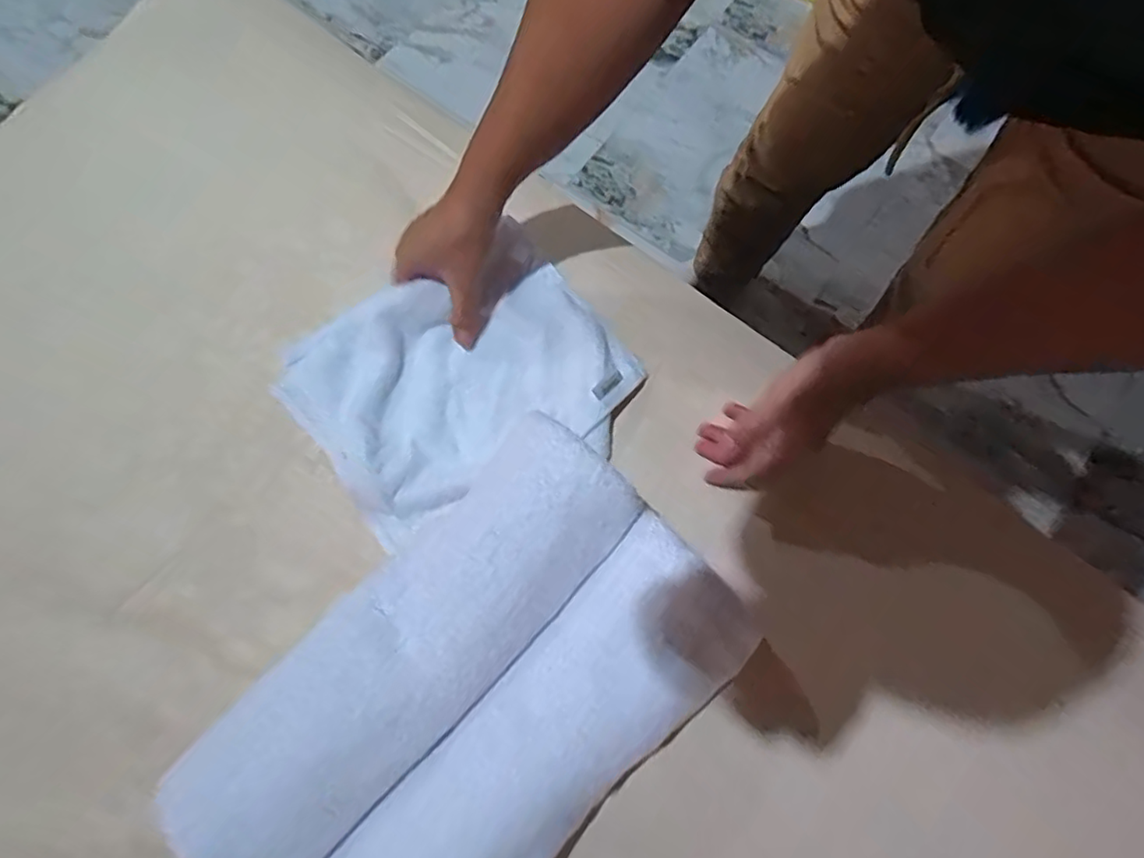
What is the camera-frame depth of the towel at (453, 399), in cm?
51.6
